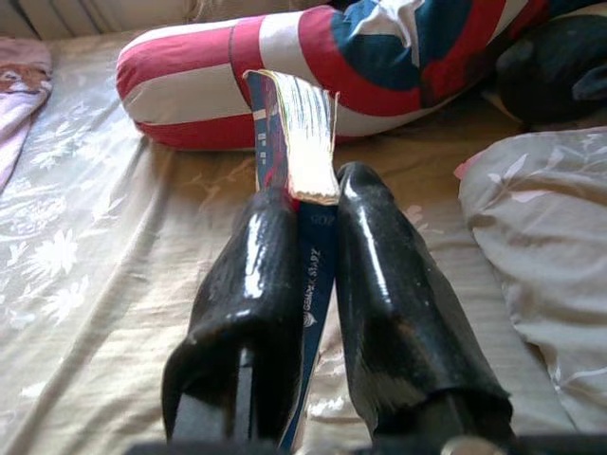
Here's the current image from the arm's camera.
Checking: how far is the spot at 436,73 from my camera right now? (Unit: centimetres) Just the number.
54.1
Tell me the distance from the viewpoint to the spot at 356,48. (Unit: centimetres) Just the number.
51.7
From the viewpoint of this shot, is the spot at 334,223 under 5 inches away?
Yes.
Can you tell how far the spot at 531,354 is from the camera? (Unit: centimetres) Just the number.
37.4
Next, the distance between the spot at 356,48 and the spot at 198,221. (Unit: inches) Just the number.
13.2
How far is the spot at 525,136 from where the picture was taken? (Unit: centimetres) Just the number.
45.4
